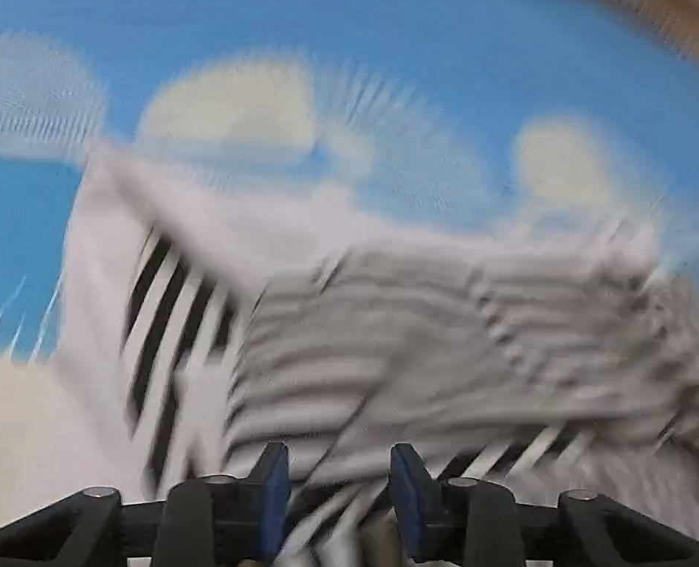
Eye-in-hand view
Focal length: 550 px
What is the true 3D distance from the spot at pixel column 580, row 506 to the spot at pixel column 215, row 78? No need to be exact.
0.41 m
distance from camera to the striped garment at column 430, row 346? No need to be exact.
0.23 m
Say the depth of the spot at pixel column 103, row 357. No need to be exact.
0.24 m
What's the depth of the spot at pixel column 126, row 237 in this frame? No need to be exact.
0.27 m
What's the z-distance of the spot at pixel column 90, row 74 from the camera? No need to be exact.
0.38 m
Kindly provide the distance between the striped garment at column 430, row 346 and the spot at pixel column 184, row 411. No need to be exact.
0.11 m
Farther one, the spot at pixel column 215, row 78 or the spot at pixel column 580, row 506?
the spot at pixel column 215, row 78
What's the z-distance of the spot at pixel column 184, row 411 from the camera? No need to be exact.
0.23 m
